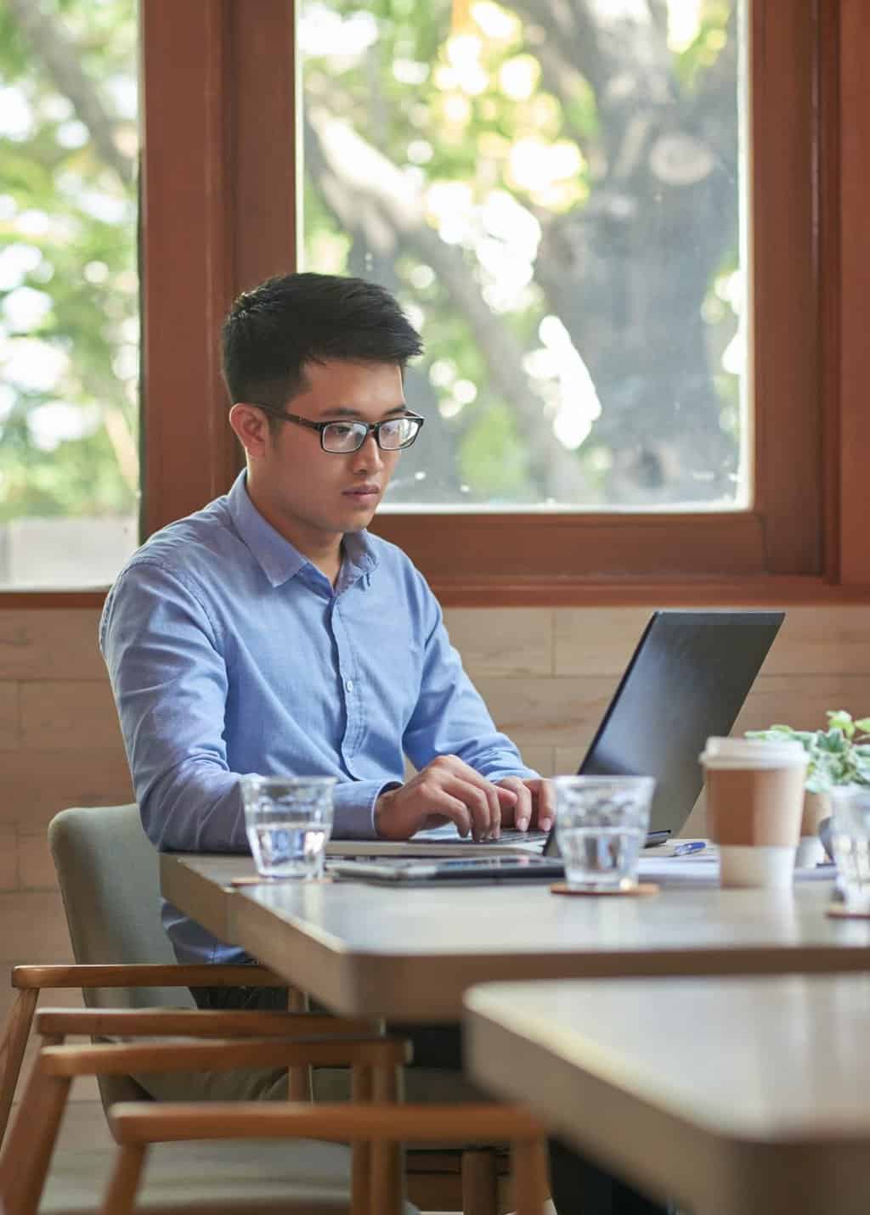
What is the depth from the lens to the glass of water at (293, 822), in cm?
320.4
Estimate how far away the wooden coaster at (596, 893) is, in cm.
308.2
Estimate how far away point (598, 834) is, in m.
3.064
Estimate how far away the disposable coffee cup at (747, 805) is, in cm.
313.8
